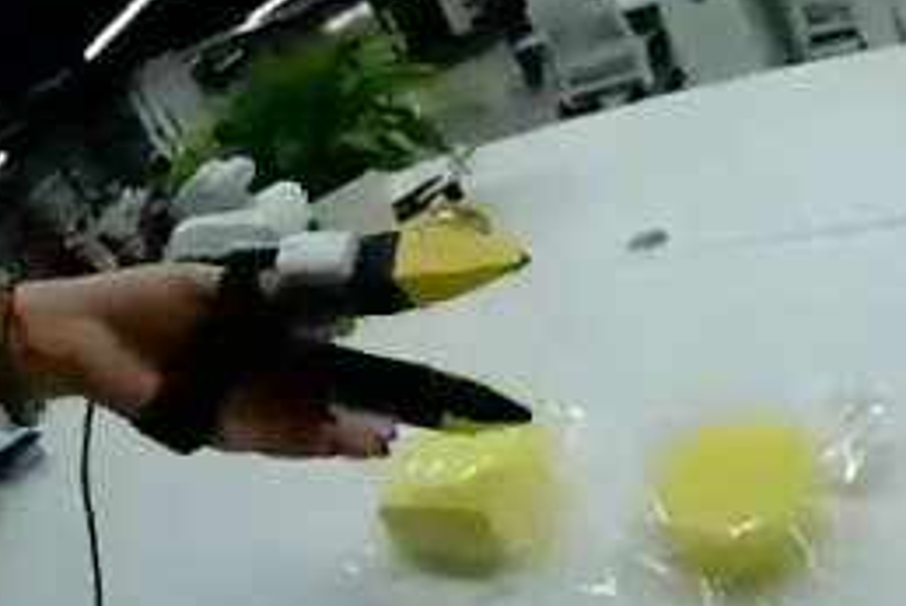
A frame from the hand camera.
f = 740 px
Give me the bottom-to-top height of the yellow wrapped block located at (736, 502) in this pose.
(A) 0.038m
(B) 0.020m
A
